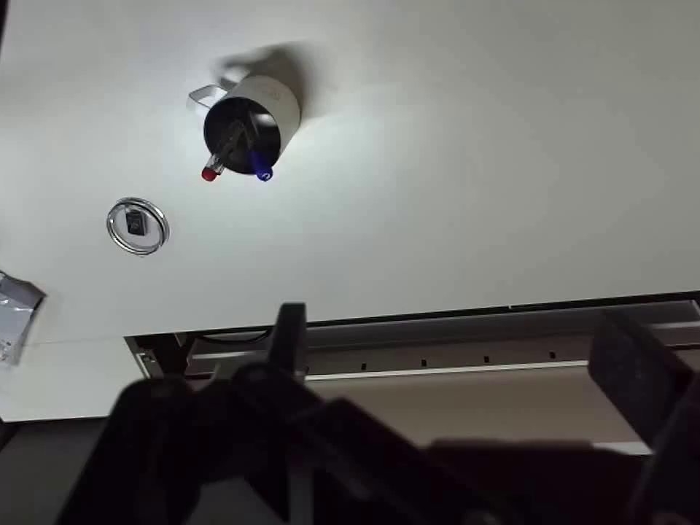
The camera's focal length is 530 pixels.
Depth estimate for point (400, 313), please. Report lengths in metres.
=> It's 0.78 m away.
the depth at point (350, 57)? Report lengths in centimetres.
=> It's roughly 59 cm from the lens.
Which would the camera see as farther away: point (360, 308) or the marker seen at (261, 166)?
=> Point (360, 308) is further.
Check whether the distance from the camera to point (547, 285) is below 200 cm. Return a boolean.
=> True
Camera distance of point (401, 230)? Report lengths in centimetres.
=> It's about 70 cm away.
